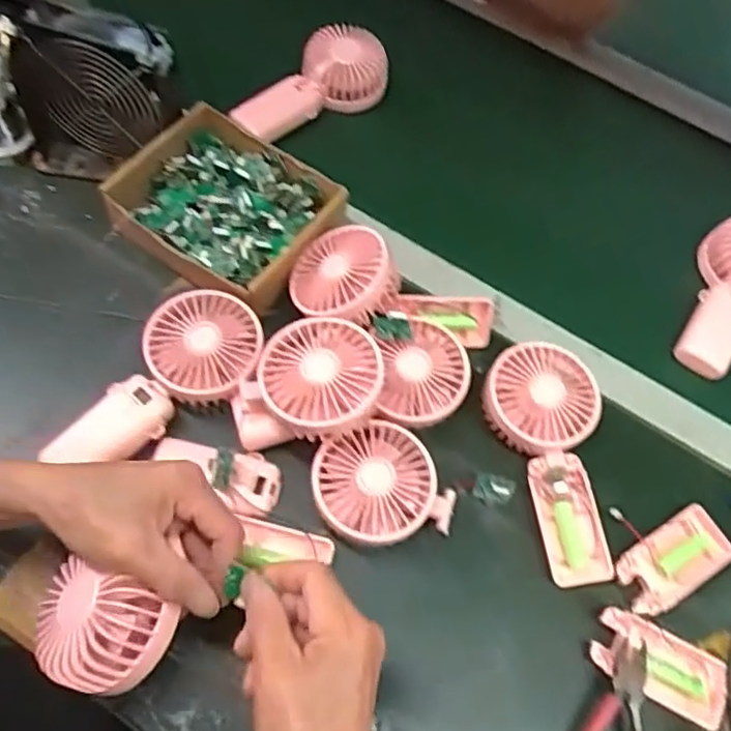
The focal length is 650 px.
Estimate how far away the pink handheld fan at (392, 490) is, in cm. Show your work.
Endpoints: (312, 492), (455, 492)
Physical size ~ 10.8 cm
Apparent size = 455 - 312 = 143 px
Depth = focal length * physical size / apparent size = 650 * 10.8 / 143 = 49.1 cm
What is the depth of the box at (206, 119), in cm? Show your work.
Endpoints: (113, 172), (288, 281)
Physical size ~ 18.3 cm
Apparent size = sqrt((288 - 113)**2 + (281 - 172)**2) = 206 px
Depth = focal length * physical size / apparent size = 650 * 18.3 / 206 = 57.7 cm
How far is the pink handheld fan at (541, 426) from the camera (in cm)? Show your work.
Endpoints: (515, 344), (613, 577)
Physical size ~ 20.5 cm
Apparent size = sqrt((613 - 515)**2 + (577 - 344)**2) = 253 px
Depth = focal length * physical size / apparent size = 650 * 20.5 / 253 = 52.7 cm
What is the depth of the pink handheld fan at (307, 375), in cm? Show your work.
Endpoints: (240, 384), (384, 383)
Physical size ~ 10.8 cm
Apparent size = sqrt((384 - 240)**2 + (384 - 383)**2) = 144 px
Depth = focal length * physical size / apparent size = 650 * 10.8 / 144 = 48.8 cm
